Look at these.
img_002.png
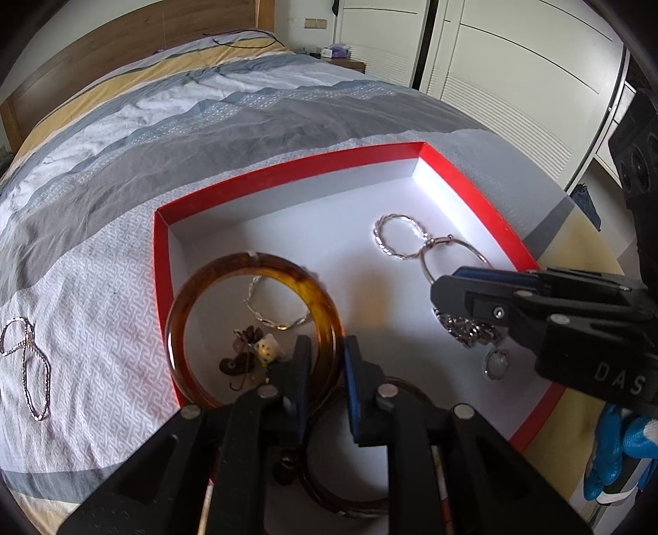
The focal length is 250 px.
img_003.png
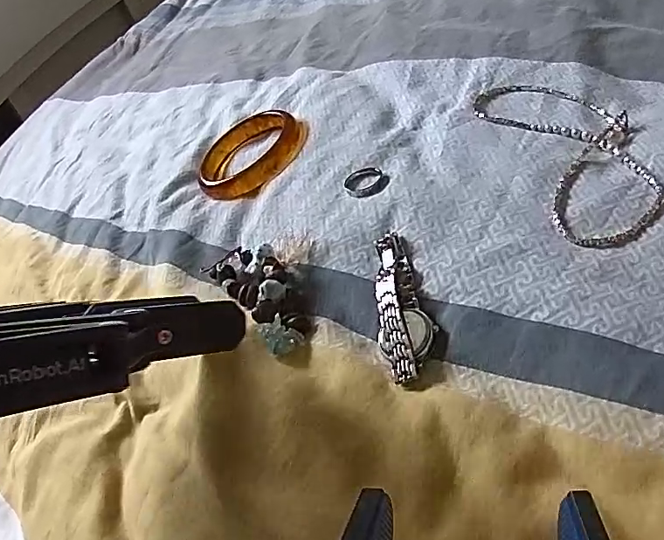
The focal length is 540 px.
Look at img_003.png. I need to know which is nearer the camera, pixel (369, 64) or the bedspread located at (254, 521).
the bedspread located at (254, 521)
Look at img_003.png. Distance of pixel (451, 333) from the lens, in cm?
Estimated at 20.0 centimetres.
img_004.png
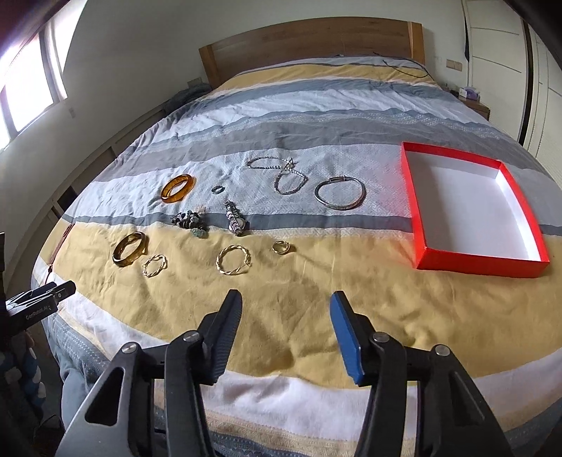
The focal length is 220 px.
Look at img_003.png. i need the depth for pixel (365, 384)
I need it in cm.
Pixel (365, 384) sits about 19.9 centimetres away.
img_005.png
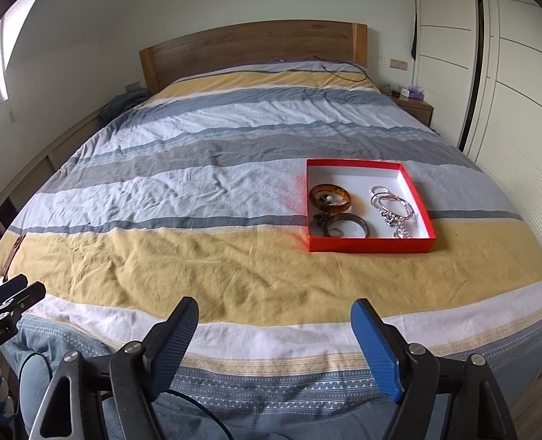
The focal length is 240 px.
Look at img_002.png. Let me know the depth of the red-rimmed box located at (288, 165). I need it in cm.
The camera is 14.6 centimetres from the red-rimmed box located at (288, 165).
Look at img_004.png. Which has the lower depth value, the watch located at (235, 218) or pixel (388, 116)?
That would be the watch located at (235, 218).
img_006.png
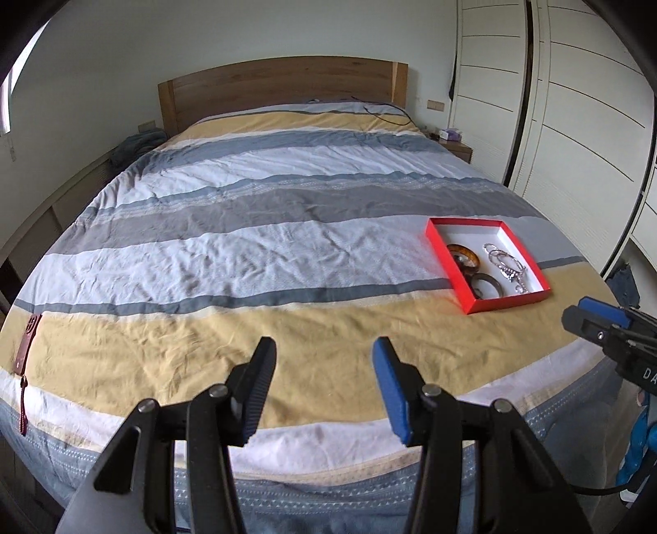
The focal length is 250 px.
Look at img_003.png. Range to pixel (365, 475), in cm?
Close to 17.3 centimetres.
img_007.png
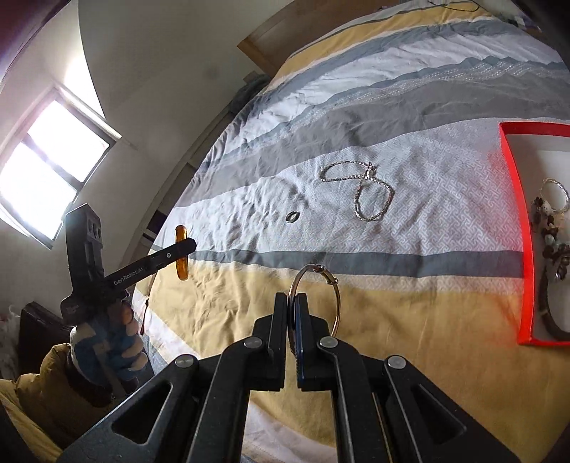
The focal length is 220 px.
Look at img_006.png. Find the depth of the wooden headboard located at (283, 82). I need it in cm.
Estimated at 136.5 centimetres.
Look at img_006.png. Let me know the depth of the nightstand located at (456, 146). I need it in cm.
It's 155.2 centimetres away.
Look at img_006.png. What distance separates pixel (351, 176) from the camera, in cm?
That's 68.4 centimetres.
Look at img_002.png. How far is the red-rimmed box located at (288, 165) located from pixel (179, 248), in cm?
Roughly 8.6 centimetres in a straight line.
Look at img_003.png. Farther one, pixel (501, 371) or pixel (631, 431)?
Pixel (501, 371) is the more distant one.
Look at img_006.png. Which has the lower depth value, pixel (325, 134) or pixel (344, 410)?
Looks like pixel (344, 410).
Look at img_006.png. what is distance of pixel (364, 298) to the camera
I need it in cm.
36.2 centimetres from the camera.
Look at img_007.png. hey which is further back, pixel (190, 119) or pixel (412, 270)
Pixel (190, 119) lies farther out.
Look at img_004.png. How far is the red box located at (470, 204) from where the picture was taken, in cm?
That's 22.5 centimetres.
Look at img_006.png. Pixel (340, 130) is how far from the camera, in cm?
Close to 117.7 centimetres.
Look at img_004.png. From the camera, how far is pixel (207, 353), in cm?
Its depth is about 6.6 centimetres.
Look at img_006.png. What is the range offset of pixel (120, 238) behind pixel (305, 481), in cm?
I'd say 29.5 centimetres.
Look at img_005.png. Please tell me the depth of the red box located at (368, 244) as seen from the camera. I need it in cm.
Roughly 31.6 centimetres from the viewpoint.
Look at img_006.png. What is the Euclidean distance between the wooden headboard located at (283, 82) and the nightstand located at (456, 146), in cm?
Approximately 135.4 centimetres.
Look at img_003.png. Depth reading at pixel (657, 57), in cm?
26.7 centimetres from the camera.
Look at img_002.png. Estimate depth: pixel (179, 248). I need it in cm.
Pixel (179, 248) sits about 14.0 centimetres away.
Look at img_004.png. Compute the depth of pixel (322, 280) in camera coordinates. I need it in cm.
I'd say 21.0 centimetres.
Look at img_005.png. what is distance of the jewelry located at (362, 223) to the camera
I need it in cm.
That's 36.9 centimetres.
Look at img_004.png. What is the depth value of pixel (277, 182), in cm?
Around 33.0 centimetres.
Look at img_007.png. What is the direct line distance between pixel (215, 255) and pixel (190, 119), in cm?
Somewhere around 163.1 centimetres.
